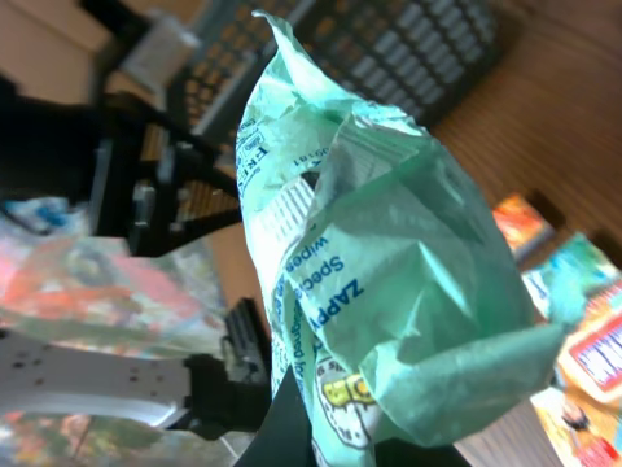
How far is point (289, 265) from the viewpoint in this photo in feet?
0.248

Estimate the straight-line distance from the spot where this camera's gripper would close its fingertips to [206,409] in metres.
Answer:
0.460

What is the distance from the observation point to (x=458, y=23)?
1.585ft

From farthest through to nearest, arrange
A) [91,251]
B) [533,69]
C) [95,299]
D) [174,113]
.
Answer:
[95,299] → [91,251] → [174,113] → [533,69]

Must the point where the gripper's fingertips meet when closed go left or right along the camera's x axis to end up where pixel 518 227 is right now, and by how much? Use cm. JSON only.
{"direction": "right", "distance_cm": 20.7}

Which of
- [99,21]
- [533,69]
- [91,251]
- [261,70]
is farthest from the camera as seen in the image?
[91,251]

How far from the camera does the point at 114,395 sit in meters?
0.434

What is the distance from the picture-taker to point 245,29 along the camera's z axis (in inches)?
26.21

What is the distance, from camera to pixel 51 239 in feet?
3.106

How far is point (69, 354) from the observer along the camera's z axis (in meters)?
0.423

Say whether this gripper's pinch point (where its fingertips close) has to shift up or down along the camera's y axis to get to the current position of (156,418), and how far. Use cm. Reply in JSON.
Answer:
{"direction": "down", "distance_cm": 17.1}

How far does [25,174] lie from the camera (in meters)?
0.238

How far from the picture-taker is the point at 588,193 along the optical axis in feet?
1.336

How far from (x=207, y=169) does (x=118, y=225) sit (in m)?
0.061

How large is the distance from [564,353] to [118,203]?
35.5cm

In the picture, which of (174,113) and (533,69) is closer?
(533,69)

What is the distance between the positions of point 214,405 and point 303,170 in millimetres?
493

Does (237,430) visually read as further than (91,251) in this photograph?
No

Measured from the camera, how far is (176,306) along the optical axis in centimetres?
119.3

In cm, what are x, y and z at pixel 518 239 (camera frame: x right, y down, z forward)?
(21.2, 0.6, 41.5)

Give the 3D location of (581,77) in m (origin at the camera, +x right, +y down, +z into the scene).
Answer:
(0.308, -0.178, 0.457)

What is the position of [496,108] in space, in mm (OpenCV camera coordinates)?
(239, -160, 524)

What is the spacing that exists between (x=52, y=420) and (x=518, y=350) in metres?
1.565

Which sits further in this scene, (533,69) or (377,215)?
(533,69)

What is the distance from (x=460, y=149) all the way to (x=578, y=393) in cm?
32.5

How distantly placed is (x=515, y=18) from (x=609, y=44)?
146 mm

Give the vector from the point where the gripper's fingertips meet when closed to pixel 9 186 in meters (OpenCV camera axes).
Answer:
(-0.171, -0.061, 0.145)
